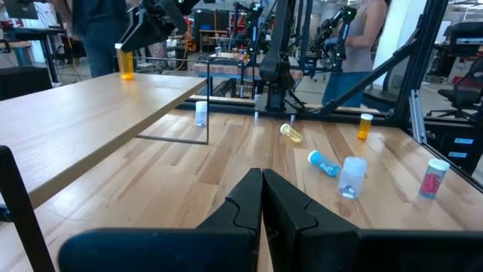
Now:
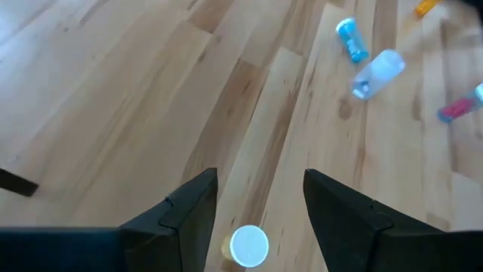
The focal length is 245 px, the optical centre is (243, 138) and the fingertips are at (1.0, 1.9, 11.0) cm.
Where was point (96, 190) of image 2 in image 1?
out of view
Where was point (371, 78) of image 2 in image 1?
[349, 179]
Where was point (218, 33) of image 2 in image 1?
[222, 183]
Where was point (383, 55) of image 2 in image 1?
[347, 160]
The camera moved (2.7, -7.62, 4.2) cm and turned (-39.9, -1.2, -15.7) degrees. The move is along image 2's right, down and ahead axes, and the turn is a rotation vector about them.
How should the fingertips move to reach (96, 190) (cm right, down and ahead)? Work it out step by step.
In image 1: out of view, so can't triangulate
Depth ≈ 21.6 cm
Right of the camera = (x − centre x) × depth ÷ focal length = (96 − 243) × 21.6 ÷ 245 = -13.0 cm
Down from the camera = (y − centre y) × depth ÷ focal length = (190 − 138) × 21.6 ÷ 245 = 4.6 cm
Offset = (right, down, depth) − fingertips = (-13.0, 4.6, 21.6) − (1.0, 1.9, 11.0) = (-14.0, 2.7, 10.6) cm
Would closing now pinch that exact spot? no
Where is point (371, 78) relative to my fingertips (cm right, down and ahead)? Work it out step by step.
In image 1: (349, 179)
Lens distortion: small
Corrected for the turn = (349, 179) rotated by (39.9, 1.2, 15.7) degrees = (375, 31)
Disparity in y = 31 − 78 = -47 px
Pixels from centre = 31 − 138 = -107 px
Depth = (focal length × move down − pixels from centre × move ahead) ÷ disparity = (245 × (-7.62) − (-107) × 4.2) ÷ (-47) = (-1866.9 − (-449.4)) ÷ (-47) = -1417.5 ÷ (-47) = 30.2 cm
Right of the camera ≈ 16.0 cm
Down from the camera ≈ -7.5 cm
Offset = (right, down, depth) − fingertips = (16.0, -7.5, 30.2) − (1.0, 1.9, 11.0) = (15.0, -9.4, 19.2) cm
Would closing now pinch that exact spot? no
